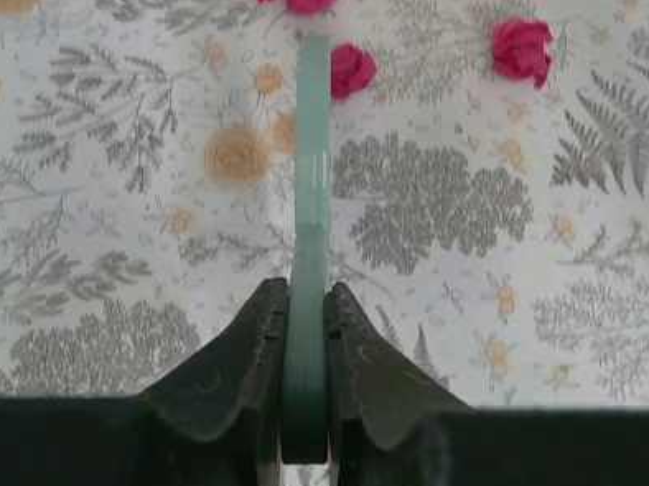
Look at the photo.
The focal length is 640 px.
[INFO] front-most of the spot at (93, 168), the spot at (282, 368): the spot at (282, 368)
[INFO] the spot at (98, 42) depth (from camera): 0.395 m
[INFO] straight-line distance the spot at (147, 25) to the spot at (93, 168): 0.100 m
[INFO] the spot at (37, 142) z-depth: 0.379 m
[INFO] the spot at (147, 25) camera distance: 0.401 m
